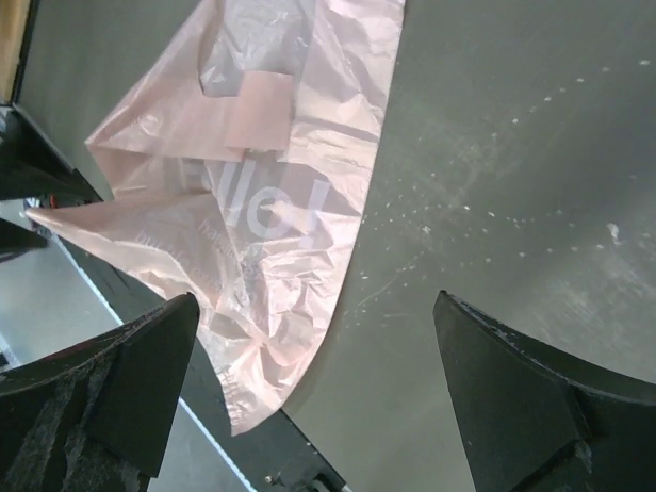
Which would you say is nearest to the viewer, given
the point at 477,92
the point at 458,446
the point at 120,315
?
the point at 477,92

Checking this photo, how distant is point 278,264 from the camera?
0.366 m

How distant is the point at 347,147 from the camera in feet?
1.003

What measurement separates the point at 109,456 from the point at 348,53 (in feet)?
0.904

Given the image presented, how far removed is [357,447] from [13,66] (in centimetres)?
60.7

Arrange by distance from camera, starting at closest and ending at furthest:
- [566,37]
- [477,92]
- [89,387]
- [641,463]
1. [641,463]
2. [89,387]
3. [566,37]
4. [477,92]

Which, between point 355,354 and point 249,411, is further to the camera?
point 249,411

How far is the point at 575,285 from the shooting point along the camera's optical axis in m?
0.246

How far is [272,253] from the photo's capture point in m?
0.367

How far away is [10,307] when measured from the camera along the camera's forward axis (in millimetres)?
729

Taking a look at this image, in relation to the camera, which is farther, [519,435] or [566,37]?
[566,37]

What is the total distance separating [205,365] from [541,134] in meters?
0.388

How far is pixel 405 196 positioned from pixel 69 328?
0.572 m

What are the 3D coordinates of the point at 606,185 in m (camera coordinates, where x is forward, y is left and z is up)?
(0.227, -0.152, 0.033)

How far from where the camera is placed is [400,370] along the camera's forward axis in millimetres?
325

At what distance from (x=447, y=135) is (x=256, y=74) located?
16.5cm

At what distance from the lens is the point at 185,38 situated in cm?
36.6

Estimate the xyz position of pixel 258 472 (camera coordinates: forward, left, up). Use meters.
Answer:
(0.445, 0.075, -0.244)

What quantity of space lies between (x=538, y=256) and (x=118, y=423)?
0.788ft

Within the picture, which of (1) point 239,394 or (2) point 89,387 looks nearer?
(2) point 89,387

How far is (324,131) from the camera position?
31.3 cm

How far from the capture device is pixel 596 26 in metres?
0.213

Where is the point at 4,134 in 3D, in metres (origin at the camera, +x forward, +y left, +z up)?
(0.547, 0.430, 0.148)
